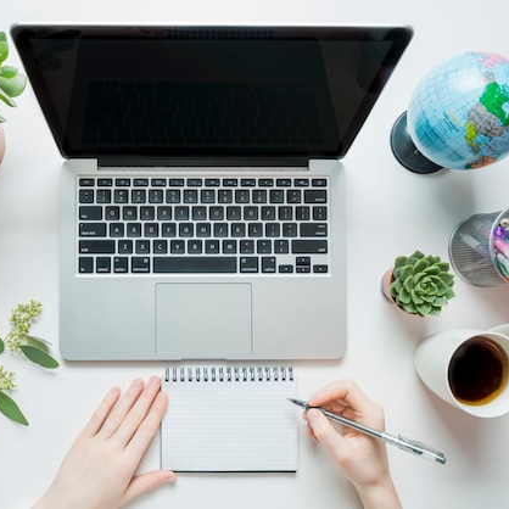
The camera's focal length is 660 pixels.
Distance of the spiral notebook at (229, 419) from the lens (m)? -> 0.692 meters
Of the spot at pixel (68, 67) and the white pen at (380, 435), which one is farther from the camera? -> the white pen at (380, 435)
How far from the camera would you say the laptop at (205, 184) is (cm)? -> 68.9 centimeters
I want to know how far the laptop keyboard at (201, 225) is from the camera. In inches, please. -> 27.0 inches
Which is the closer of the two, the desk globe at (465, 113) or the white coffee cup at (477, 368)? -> the desk globe
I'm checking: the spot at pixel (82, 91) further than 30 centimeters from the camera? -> yep
